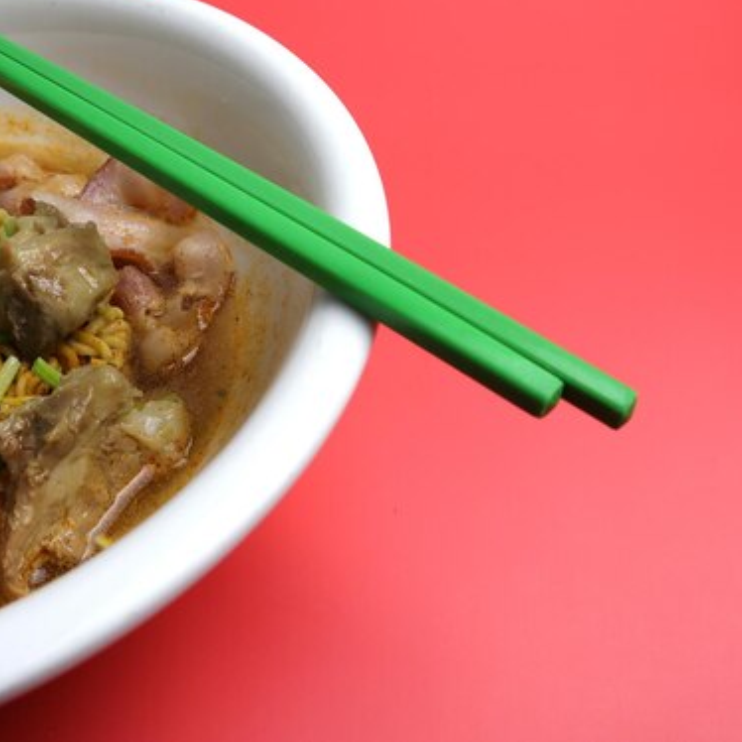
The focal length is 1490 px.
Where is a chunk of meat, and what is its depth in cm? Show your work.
Position in the image: (149, 252)
Endpoints: (26, 169), (205, 330)
Apparent size = √((205 - 26)² + (330 - 169)²) = 241 px
Physical size ≈ 6.5 cm
Depth = focal length · physical size / apparent size = 1490 · 6.5 / 241 = 40.2 cm
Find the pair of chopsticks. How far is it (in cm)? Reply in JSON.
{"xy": [256, 207], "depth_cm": 32.0}
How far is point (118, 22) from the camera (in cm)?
41.4
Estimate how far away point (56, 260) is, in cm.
37.2
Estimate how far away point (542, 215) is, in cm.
49.6
